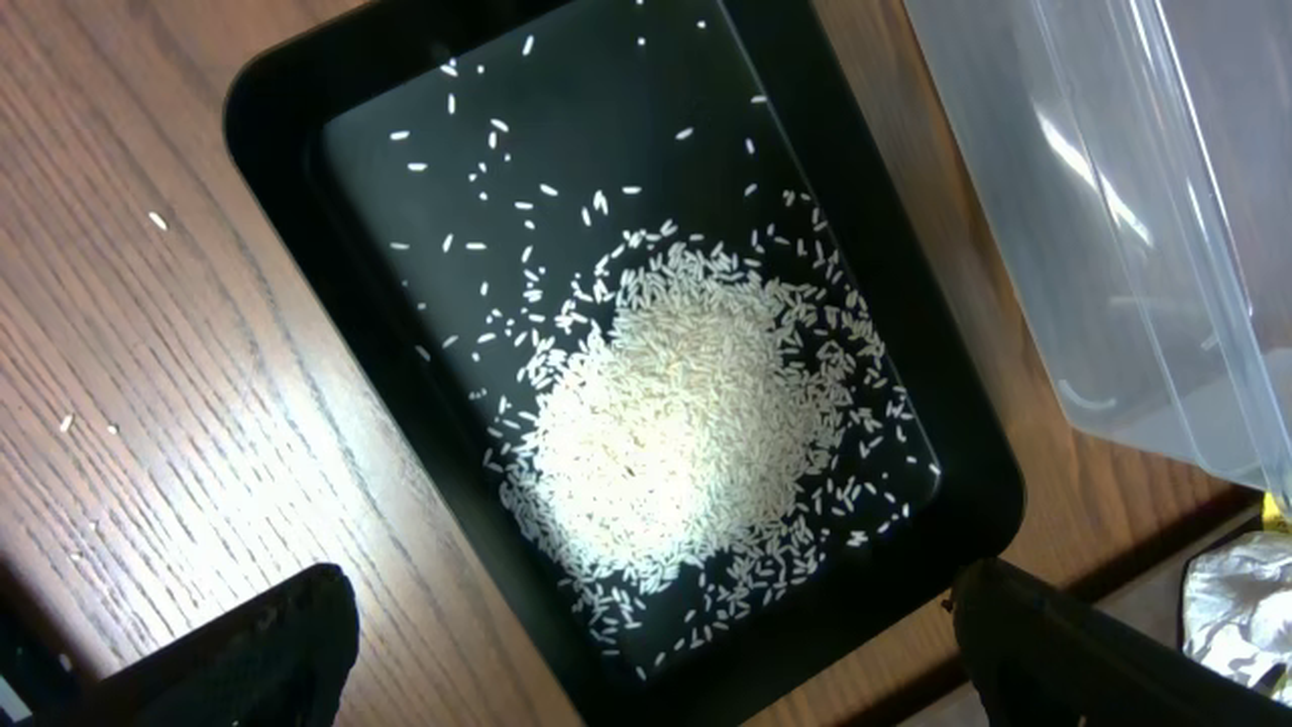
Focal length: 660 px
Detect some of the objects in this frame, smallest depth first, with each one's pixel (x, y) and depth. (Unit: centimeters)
1. clear plastic container: [1129, 162]; 20.0 cm
2. black tray: [326, 130]; 22.7 cm
3. white rice pile: [685, 431]; 26.2 cm

